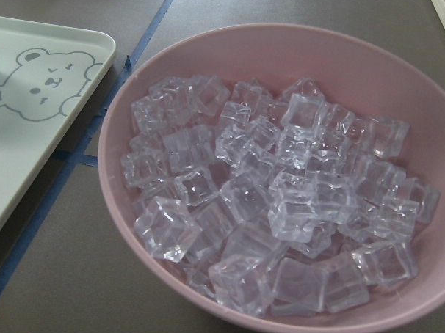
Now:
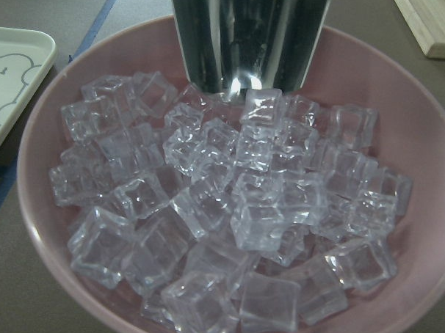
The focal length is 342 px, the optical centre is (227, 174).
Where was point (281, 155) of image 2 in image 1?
[316, 158]
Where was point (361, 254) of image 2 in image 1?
[386, 254]
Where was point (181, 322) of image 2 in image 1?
[223, 296]
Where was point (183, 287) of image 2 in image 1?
[225, 267]
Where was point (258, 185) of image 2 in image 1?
[294, 183]
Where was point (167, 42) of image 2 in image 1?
[222, 51]
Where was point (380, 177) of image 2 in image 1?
[409, 186]
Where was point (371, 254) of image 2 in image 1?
[396, 255]
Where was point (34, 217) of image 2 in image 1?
[111, 195]
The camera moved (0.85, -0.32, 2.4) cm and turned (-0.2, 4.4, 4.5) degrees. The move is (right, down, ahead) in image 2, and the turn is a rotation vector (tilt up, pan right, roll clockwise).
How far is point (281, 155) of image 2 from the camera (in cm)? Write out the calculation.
Same point in image 1: (316, 158)
Lens distortion: small
Without the rotation = (316, 158) rotated by (0.2, -4.4, -4.5) degrees = (287, 151)
Shift in x = 287 − 281 = 6 px, too small to triangulate
Estimated depth ≈ 19.1 cm
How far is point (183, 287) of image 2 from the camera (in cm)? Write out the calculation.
Same point in image 1: (225, 267)
Lens distortion: small
Without the rotation = (225, 267) rotated by (0.2, -4.4, -4.5) degrees = (206, 267)
Shift in x = 206 − 183 = 23 px
Pixels from centre = 206 − 227 = -21 px
Depth = (focal length × move right − pixels from centre × move ahead) / shift = (342 × 0.85 − (-21) × 2.4) / 23 = (290.7 − (-50.4)) / 23 = 341.1 / 23 = 14.8 cm
